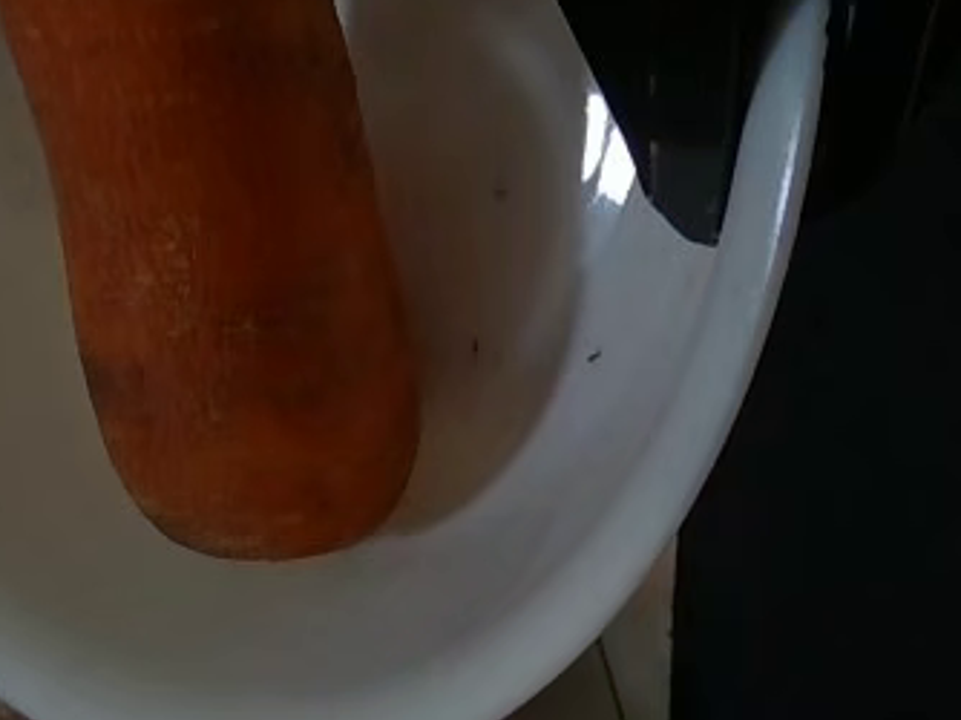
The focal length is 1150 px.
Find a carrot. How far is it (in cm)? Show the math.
Pixel: (194, 154)
Edges: (38, 127), (346, 44)
Apparent span = √((346 − 38)² + (127 − 44)²) = 319 px
True span ≈ 2.9 cm
Distance = focal length × true span / apparent span = 1150 × 2.9 / 319 = 10.5 cm
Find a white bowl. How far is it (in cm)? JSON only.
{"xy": [303, 672], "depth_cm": 11.0}
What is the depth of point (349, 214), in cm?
11.1
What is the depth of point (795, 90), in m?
0.071
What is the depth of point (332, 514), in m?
0.113
